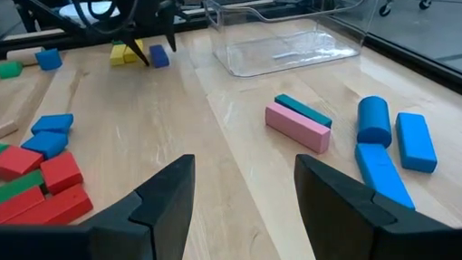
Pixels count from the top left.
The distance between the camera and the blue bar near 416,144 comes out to 10.7 in.
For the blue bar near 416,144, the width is 1.1 in.
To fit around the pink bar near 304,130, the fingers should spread 1.0 in.
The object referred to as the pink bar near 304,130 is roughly 3.0 in long.
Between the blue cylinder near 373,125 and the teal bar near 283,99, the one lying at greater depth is the teal bar.
